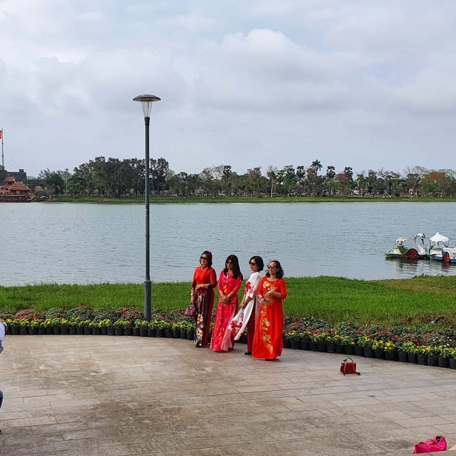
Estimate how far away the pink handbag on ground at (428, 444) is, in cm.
568.0
